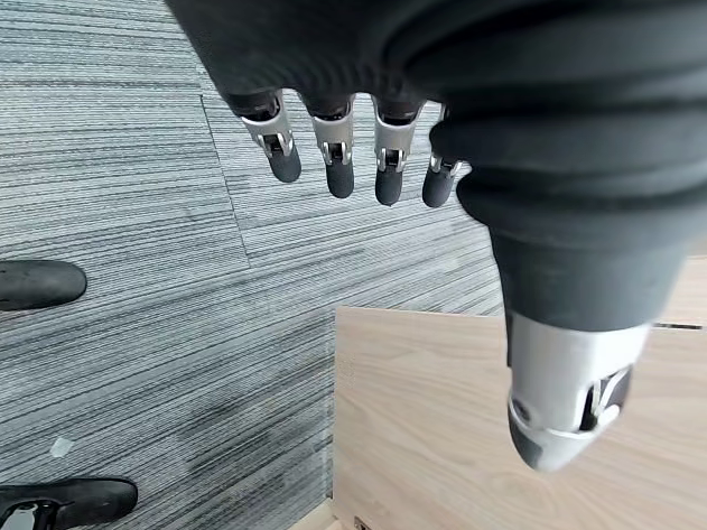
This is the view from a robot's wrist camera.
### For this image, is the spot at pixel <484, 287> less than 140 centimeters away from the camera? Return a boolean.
true

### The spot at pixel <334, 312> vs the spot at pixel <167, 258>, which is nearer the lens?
the spot at pixel <167, 258>

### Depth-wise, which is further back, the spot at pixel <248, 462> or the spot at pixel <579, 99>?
the spot at pixel <248, 462>

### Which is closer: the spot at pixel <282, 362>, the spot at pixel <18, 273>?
the spot at pixel <18, 273>

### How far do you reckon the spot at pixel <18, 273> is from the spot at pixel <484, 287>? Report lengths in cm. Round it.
about 101 centimeters

